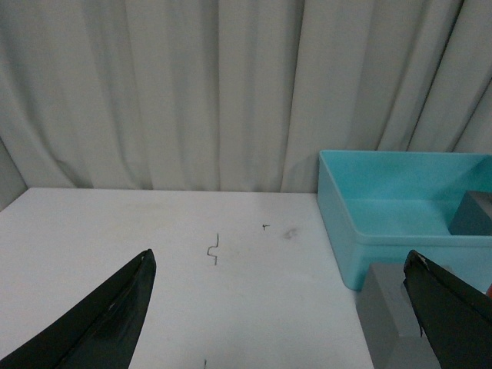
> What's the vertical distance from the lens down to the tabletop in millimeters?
330 mm
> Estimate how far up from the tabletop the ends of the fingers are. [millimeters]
258 mm
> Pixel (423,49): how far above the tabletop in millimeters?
270 mm
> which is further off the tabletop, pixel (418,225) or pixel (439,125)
pixel (439,125)
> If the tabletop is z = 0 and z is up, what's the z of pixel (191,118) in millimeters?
156 mm
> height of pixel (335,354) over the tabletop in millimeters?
0 mm
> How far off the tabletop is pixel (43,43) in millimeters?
271 mm
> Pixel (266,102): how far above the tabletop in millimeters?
185 mm
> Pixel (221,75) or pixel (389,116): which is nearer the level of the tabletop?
pixel (389,116)
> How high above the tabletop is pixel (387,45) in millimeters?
273 mm
